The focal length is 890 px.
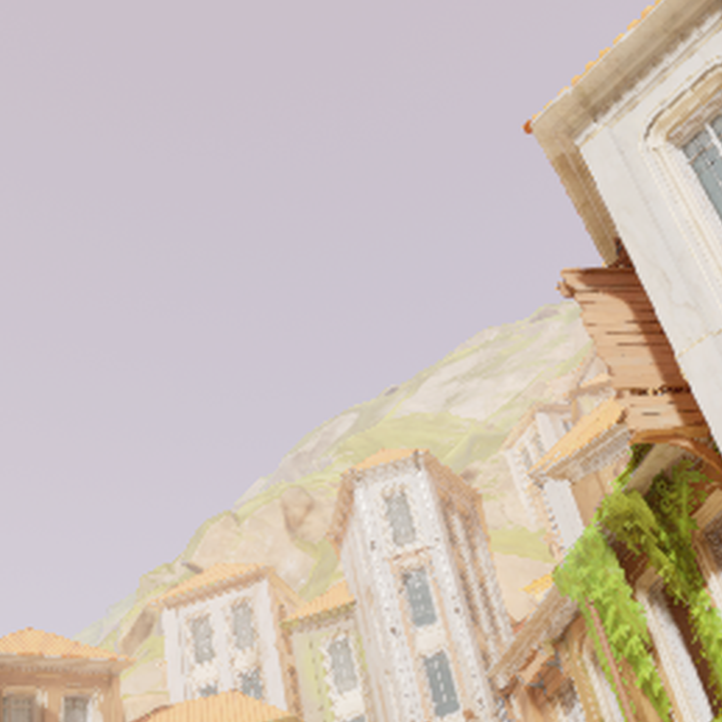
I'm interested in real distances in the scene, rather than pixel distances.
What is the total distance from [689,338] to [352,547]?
3430 centimetres

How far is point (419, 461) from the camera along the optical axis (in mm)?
41325

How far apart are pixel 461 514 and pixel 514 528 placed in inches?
930

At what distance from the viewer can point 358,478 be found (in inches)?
1620

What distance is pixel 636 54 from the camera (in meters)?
12.2

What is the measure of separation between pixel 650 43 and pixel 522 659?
45.9 feet

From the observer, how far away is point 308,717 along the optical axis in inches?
1610

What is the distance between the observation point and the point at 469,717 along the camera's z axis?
110 ft

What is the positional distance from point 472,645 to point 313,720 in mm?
9340

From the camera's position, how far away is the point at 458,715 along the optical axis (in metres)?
34.8

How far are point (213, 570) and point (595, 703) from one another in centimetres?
3863

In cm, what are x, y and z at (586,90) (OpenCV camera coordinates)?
(327, -383, 1259)

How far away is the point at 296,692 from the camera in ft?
165

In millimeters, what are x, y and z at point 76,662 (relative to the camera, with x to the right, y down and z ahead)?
(-10834, 12161, 38202)

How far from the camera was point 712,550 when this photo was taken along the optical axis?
13.4m

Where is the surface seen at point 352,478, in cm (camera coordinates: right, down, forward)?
(-6, 543, 4139)

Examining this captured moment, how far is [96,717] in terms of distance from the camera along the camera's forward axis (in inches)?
1488

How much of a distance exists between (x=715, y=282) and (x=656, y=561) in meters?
5.80
